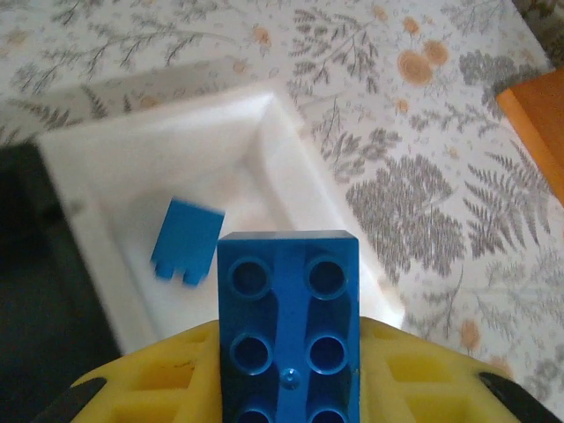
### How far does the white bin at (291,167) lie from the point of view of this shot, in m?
Looks like 0.194 m.

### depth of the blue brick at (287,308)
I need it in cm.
Its depth is about 7.6 cm.

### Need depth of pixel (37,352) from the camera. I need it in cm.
The camera is 18.0 cm from pixel (37,352).

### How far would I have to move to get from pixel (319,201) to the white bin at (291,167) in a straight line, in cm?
Roughly 2.7 cm.

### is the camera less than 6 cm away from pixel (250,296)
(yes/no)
No

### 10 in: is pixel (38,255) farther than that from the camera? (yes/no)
No

